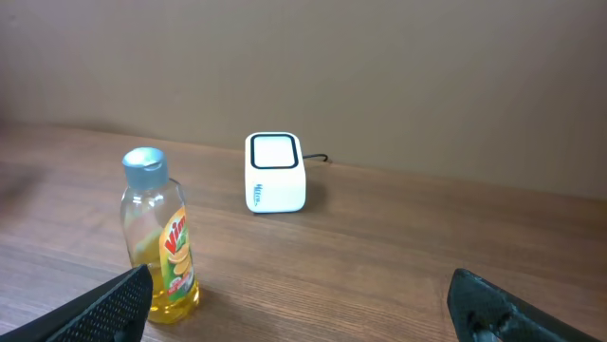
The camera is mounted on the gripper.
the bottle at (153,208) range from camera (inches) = 10
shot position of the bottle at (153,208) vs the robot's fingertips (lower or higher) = higher
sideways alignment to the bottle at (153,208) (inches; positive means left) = 5
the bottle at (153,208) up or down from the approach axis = down
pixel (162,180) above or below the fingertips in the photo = above
